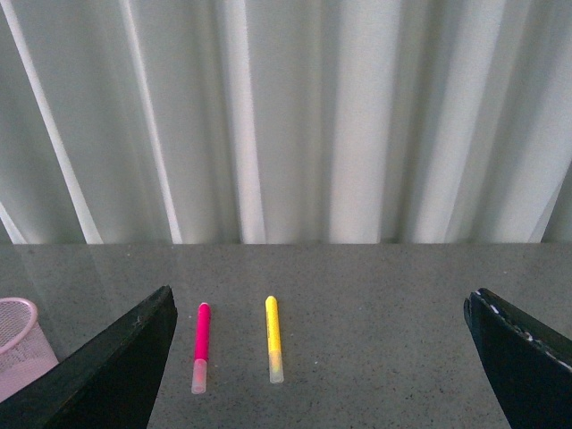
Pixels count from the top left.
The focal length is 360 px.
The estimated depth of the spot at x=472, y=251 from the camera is 0.618 m.
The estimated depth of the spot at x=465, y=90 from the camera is 0.495 m.
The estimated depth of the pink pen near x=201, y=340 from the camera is 0.441 m.
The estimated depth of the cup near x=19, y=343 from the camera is 0.337 m.
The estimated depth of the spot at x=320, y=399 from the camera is 0.381 m.
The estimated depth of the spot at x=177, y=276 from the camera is 0.571 m.
